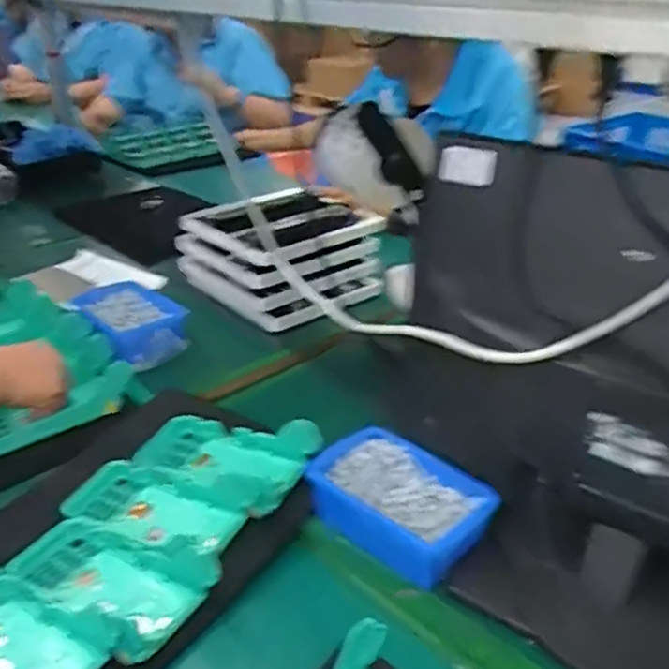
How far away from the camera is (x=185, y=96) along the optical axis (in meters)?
2.040

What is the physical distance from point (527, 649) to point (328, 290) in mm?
602

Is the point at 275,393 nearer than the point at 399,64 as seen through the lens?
Yes

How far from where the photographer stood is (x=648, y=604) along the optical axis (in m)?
0.509

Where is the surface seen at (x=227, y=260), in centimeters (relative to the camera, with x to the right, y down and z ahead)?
(-15.4, -10.7, 100.6)

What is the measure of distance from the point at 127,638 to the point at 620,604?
357 mm

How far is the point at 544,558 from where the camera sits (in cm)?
55.3

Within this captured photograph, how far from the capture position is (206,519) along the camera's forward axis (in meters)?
0.619

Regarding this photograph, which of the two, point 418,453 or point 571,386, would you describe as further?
point 418,453

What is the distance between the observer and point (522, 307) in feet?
1.796

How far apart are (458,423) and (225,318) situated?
1.387 ft

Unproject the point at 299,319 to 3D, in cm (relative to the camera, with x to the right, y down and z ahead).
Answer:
(-4.9, -2.2, 97.8)

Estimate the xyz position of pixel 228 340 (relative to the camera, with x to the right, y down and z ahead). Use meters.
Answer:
(-0.139, 0.008, 0.916)

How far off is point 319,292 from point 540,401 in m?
0.514

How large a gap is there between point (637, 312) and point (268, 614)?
1.221 ft

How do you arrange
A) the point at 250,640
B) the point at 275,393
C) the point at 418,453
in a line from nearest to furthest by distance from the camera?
the point at 250,640
the point at 418,453
the point at 275,393

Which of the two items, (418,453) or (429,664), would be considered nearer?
(429,664)

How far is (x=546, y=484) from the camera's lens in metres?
0.553

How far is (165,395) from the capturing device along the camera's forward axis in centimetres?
79.3

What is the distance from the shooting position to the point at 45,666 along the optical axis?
0.517 metres

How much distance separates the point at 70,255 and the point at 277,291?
470 millimetres

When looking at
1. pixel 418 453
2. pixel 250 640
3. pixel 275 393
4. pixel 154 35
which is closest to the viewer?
pixel 250 640

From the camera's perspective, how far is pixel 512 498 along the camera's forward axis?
0.585 meters
